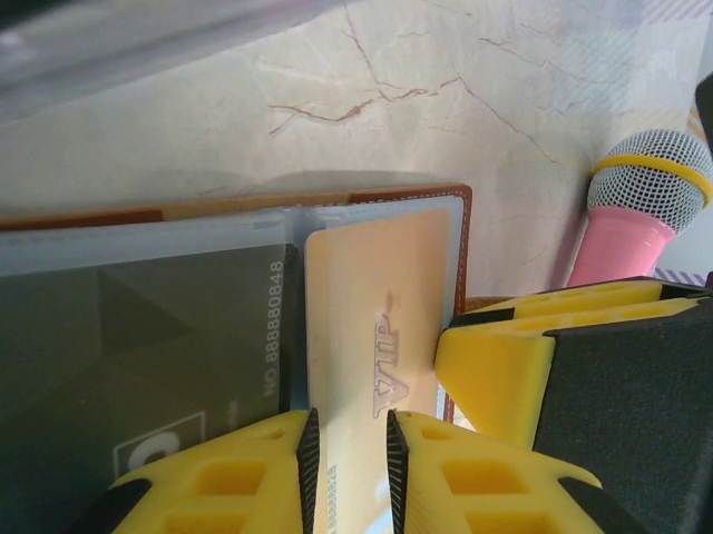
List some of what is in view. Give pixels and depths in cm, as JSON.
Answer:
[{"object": "pink microphone", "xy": [630, 223], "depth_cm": 20.3}, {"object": "thin yellow-orange plastic credit card", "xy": [373, 312], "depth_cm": 10.3}, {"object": "dark card", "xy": [145, 357], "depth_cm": 6.4}]

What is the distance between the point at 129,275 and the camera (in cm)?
6.0

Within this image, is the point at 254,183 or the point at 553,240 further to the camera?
the point at 553,240

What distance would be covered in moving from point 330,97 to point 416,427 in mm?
70

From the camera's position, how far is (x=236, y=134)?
81 millimetres

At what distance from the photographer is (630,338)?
0.090 meters

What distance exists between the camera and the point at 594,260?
21.4 centimetres

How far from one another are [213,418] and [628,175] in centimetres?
21.3

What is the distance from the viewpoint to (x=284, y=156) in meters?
0.090

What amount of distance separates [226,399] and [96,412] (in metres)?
0.021

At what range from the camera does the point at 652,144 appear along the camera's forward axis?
0.203 m

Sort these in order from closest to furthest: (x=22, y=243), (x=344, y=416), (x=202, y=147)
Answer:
(x=22, y=243), (x=202, y=147), (x=344, y=416)

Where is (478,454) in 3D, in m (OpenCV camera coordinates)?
(0.020, 0.030, 0.069)

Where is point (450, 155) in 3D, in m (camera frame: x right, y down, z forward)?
(0.031, -0.035, 0.133)

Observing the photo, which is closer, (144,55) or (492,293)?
(144,55)

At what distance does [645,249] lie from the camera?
8.00 inches

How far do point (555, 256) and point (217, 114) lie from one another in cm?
19.1

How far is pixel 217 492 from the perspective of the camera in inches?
2.71
